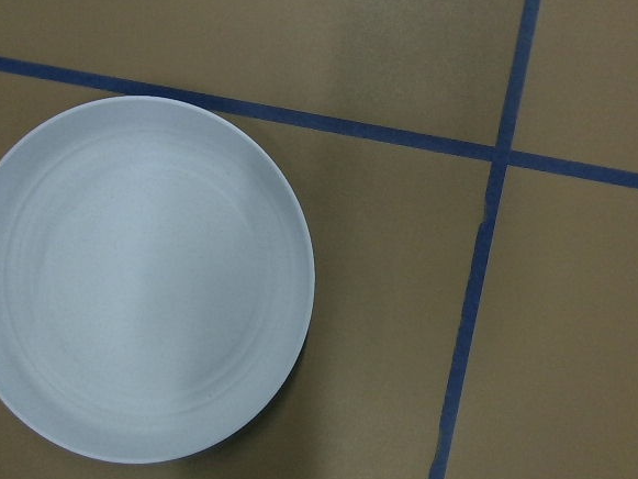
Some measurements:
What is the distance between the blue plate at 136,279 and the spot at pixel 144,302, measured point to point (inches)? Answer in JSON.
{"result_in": 0.6}
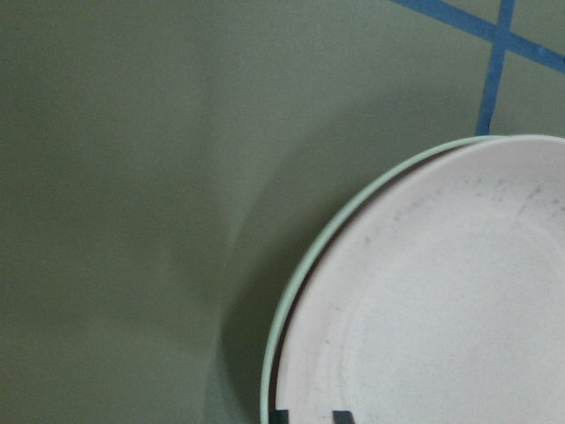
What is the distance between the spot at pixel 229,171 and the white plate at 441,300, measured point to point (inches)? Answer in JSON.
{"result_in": 4.9}
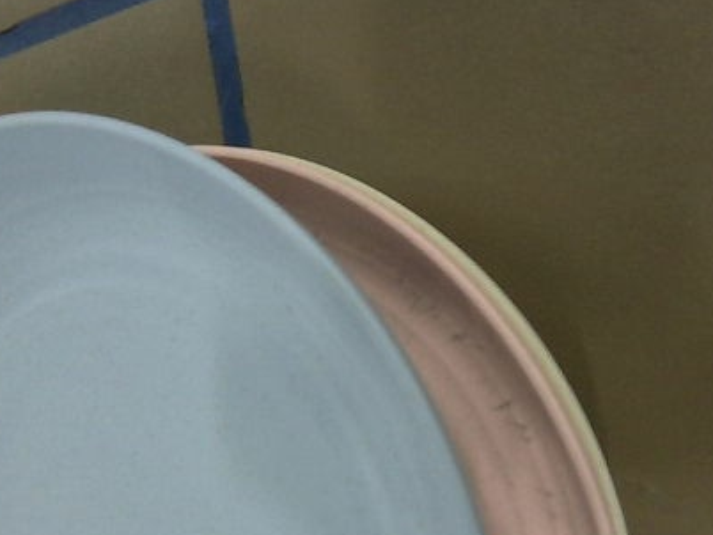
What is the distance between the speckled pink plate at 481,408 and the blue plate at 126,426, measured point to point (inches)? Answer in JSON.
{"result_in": 3.5}
